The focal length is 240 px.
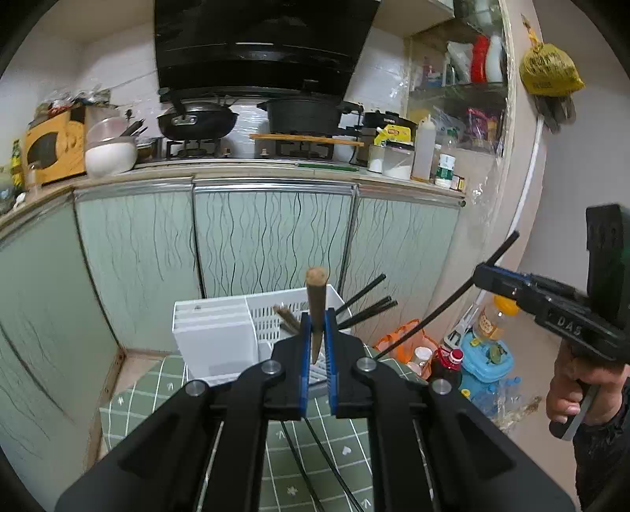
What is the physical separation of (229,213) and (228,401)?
62.6 cm

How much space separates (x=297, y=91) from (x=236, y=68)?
12.27 inches

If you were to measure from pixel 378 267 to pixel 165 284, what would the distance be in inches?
27.81

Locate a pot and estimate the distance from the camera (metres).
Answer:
[303, 114], 0.737 metres

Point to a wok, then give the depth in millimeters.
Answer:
[196,119], 626 millimeters

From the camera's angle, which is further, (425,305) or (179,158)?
(425,305)

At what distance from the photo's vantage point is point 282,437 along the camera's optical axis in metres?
0.308

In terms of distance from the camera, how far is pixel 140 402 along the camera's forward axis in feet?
0.951

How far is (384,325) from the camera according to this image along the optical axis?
945mm

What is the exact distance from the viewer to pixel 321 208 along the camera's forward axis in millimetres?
676

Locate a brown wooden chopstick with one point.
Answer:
(315, 307)

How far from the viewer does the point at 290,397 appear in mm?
70

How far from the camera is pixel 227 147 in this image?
103.4cm

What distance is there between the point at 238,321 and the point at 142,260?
0.555 metres

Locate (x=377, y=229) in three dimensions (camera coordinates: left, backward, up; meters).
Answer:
(-0.191, -0.727, 0.100)

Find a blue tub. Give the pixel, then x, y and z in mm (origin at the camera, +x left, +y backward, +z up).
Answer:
(488, 362), at (-667, -696, -387)

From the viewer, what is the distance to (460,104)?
72.3 cm

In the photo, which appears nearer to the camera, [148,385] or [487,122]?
[148,385]

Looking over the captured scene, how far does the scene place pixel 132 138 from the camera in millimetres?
503

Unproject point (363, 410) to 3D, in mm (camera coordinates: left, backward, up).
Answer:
(-15, -65, -47)

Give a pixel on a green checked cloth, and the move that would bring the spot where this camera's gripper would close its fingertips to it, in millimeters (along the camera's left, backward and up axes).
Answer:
[130,398], offset (332, -157, -211)

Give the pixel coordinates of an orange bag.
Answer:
(405, 340)

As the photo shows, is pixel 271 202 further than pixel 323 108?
No
